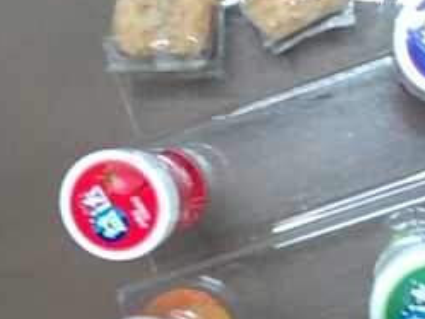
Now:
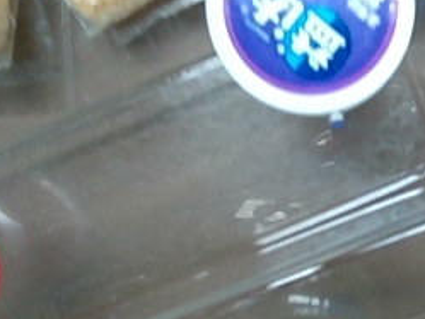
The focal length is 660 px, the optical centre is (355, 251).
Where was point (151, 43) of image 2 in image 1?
[301, 54]
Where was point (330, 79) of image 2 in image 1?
out of view
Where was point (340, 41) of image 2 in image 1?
out of view
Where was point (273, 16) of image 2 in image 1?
out of view
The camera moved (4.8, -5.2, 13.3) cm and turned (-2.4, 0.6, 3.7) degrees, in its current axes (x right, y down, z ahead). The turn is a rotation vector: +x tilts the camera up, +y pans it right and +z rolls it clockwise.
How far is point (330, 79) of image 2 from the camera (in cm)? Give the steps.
In image 1: out of view, so can't triangulate
Depth by eye ≈ 17.6 cm
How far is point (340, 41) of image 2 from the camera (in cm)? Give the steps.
In image 1: out of view, so can't triangulate
Depth by eye ≈ 17.4 cm
